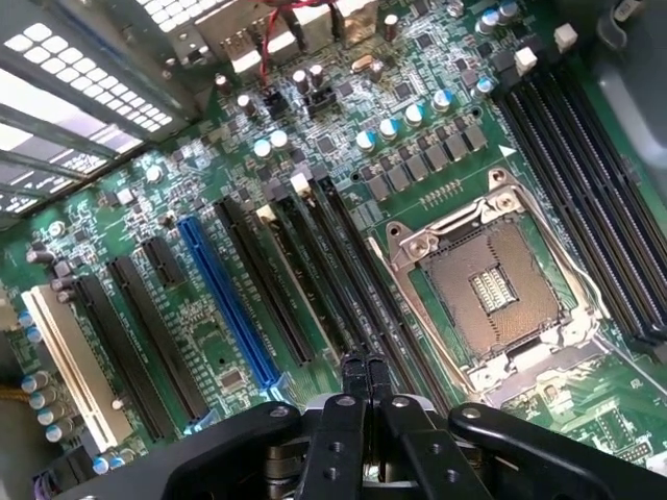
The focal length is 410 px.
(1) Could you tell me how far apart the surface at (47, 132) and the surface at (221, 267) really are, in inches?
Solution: 3.5in
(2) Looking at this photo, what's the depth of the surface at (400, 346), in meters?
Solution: 0.197m
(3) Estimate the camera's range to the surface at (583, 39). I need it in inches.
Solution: 7.4in
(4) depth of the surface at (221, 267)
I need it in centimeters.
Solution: 20.0cm
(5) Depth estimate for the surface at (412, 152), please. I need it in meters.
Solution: 0.199m
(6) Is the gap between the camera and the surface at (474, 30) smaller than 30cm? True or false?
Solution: true
